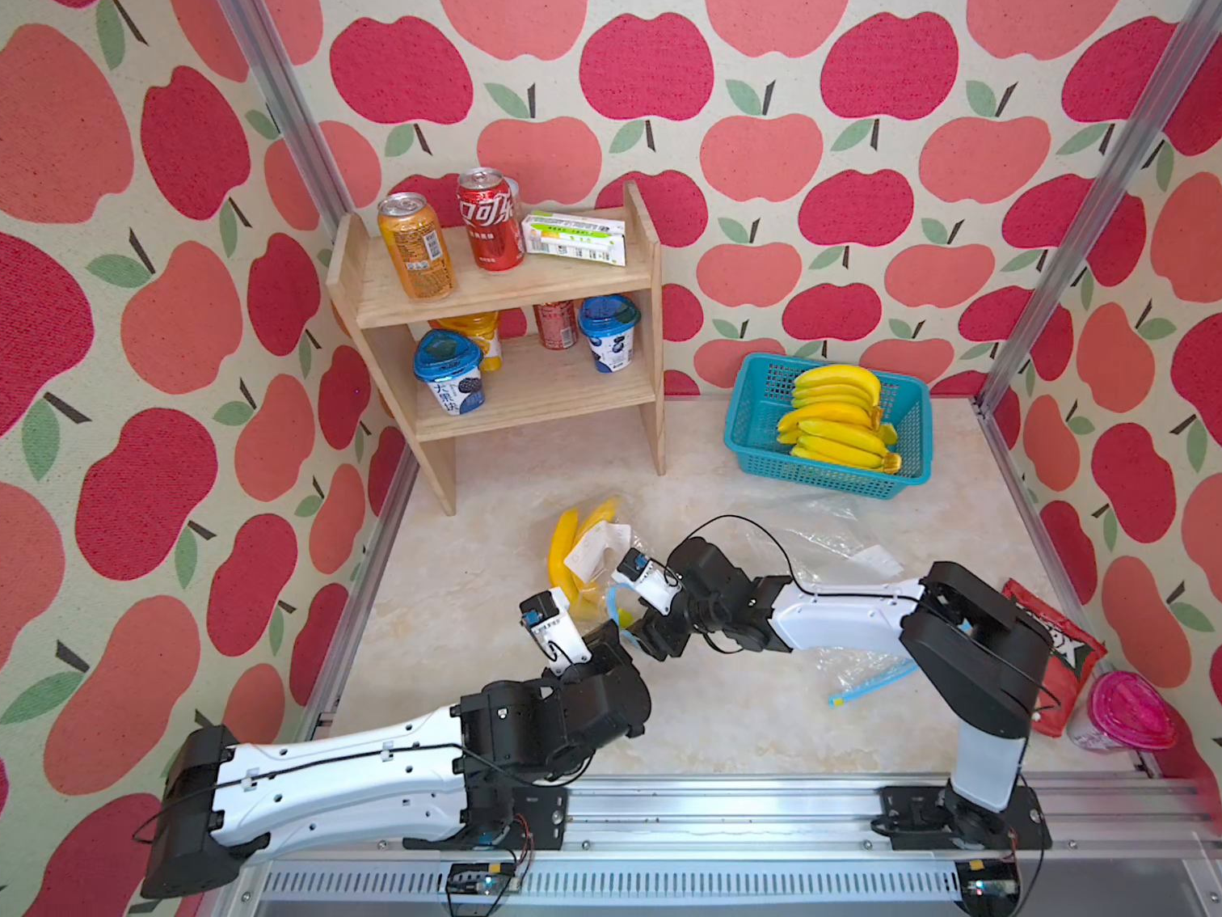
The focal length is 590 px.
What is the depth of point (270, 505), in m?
0.813
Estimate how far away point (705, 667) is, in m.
0.891
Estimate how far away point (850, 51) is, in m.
0.808
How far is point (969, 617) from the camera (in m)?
0.551
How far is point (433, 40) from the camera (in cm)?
78.4
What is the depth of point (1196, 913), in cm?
70.5
